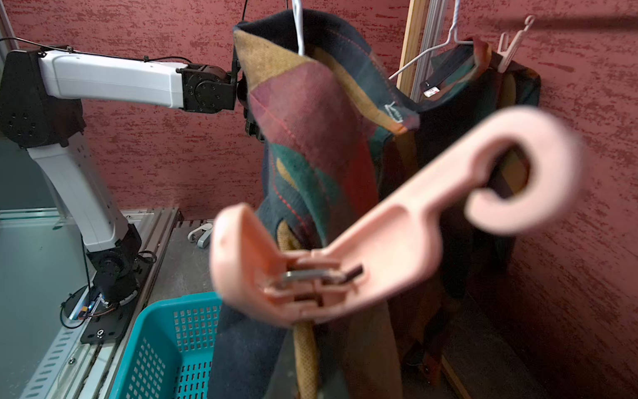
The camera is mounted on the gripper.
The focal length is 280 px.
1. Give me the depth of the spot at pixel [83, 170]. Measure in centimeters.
43.6 centimeters
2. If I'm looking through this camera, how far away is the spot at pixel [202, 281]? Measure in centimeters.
64.9 centimeters
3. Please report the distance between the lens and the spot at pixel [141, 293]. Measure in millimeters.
600 millimeters
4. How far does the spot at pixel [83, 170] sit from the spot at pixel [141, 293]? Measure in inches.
11.2 inches
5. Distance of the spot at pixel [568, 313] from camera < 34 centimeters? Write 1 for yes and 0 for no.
0
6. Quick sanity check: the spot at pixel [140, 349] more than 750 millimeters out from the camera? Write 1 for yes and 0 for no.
0
